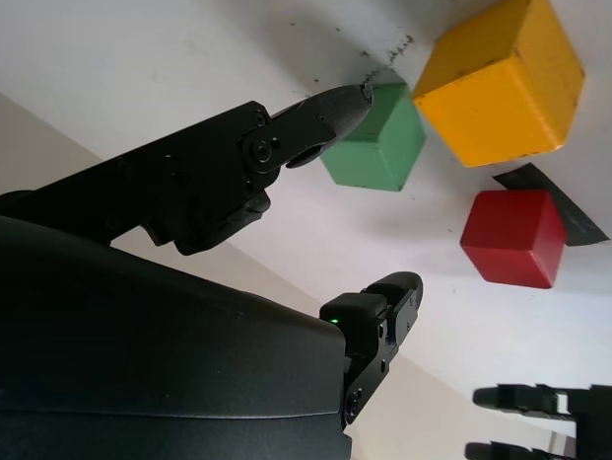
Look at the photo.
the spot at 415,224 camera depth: 35 centimetres
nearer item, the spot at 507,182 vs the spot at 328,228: The spot at 507,182
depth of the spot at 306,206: 44 centimetres
